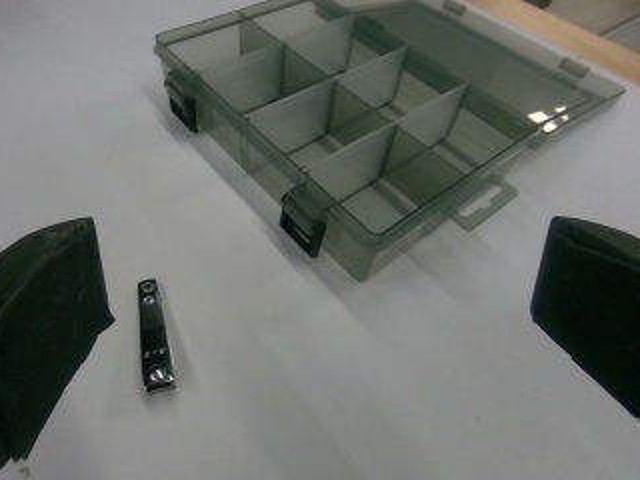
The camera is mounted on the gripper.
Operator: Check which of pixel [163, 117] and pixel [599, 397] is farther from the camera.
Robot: pixel [163, 117]
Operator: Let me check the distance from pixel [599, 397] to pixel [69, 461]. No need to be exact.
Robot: 0.22 metres
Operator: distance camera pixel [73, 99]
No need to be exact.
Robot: 0.28 metres
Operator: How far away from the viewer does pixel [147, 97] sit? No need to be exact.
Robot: 0.29 metres
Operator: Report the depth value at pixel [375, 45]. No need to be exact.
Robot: 0.30 metres
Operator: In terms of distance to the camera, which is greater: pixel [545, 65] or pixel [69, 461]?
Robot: pixel [545, 65]
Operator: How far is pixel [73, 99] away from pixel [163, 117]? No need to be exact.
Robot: 0.07 metres
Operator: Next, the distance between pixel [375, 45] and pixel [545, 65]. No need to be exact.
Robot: 0.15 metres
